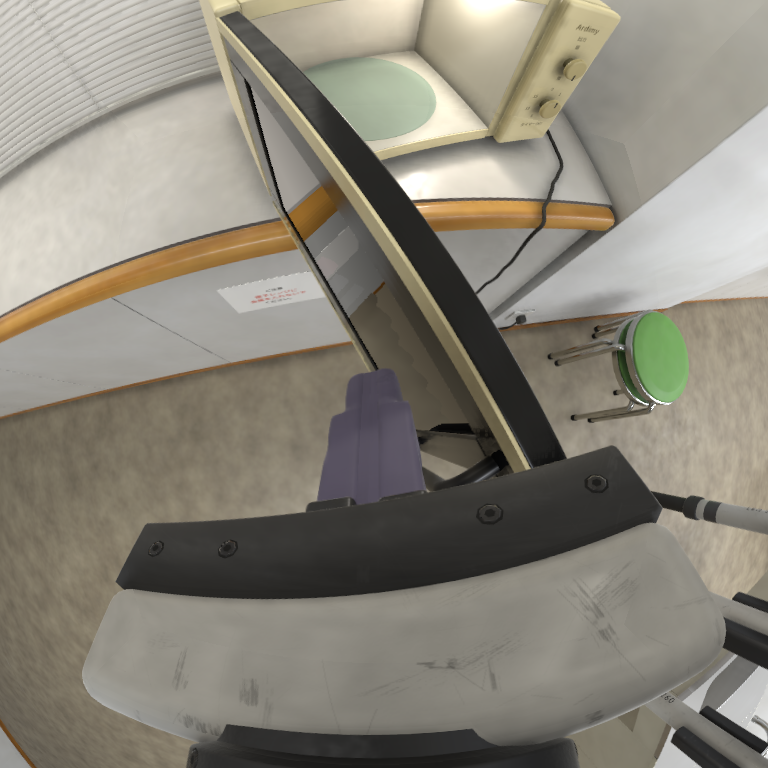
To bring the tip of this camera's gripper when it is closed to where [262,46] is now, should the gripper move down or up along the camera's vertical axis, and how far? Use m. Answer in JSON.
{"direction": "up", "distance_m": 0.210}

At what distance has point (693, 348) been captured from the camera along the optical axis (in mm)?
1483

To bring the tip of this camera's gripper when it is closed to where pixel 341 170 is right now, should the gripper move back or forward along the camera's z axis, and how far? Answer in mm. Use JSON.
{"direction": "back", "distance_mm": 23}

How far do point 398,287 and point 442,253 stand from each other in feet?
0.104

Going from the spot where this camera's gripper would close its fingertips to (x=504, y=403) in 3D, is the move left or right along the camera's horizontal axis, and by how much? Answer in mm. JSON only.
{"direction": "right", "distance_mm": 47}

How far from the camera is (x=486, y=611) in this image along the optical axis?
0.040m

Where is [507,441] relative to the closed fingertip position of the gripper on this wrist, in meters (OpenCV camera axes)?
(0.050, 0.018, -0.026)

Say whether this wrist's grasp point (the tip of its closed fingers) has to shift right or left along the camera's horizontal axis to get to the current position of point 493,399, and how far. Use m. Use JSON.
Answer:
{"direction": "right", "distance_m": 0.043}

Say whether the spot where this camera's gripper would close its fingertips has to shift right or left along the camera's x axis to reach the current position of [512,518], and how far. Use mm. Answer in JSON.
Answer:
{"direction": "right", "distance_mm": 25}

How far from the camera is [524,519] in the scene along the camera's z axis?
53 mm

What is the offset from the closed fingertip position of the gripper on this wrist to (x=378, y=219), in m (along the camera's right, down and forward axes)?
(0.001, -0.067, -0.024)

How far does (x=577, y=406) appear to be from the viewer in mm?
1370

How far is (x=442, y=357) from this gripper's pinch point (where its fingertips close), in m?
0.032

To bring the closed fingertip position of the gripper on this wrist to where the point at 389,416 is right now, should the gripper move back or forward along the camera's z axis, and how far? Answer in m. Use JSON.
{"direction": "back", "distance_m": 0.040}

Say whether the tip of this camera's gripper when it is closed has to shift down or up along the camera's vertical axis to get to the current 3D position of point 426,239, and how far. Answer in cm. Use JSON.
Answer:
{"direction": "up", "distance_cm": 5.9}

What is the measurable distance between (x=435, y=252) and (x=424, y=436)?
20.2 cm

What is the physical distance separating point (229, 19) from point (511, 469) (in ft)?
1.134

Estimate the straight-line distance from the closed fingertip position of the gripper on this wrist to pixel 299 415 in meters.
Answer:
1.166

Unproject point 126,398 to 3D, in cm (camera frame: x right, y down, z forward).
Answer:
(-107.5, 6.1, 121.4)

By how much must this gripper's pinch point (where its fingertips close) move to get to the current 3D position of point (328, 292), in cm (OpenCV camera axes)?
(-5.9, -10.6, 23.6)
